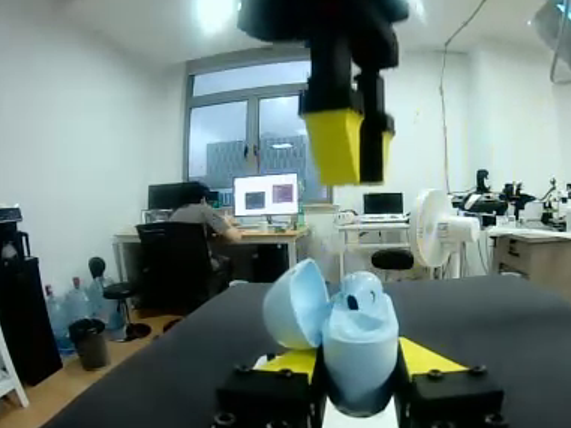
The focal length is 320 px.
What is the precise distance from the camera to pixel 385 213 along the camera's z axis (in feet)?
7.751

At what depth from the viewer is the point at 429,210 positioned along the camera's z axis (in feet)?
3.735

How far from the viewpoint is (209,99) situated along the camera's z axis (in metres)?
3.286

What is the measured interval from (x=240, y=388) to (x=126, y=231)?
2.821m

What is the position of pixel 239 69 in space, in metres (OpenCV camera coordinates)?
(-0.572, -1.558, 3.183)

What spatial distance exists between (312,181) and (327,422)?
2820mm

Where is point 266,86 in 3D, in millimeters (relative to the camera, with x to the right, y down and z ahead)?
(-250, -1321, 3103)

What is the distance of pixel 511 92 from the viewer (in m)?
2.152

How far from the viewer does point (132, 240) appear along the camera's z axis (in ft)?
7.912

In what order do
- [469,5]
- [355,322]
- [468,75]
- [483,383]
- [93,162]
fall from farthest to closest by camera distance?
[468,75], [93,162], [469,5], [355,322], [483,383]

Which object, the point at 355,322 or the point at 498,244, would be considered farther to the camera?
the point at 498,244

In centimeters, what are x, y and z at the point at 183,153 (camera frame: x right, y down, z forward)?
(-115.6, -66.3, 335.4)

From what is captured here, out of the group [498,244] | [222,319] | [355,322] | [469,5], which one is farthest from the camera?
[469,5]

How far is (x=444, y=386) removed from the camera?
74 millimetres

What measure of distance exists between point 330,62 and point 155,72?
347.8 centimetres

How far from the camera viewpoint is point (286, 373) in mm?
93

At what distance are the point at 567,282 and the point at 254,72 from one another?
3.275 metres

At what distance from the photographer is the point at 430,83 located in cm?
256.6

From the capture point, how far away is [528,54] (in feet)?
6.811

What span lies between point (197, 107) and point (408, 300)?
335.6cm

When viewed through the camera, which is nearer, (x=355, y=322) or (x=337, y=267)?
(x=355, y=322)

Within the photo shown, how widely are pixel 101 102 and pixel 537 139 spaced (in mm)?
3870

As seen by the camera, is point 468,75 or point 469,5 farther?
point 468,75
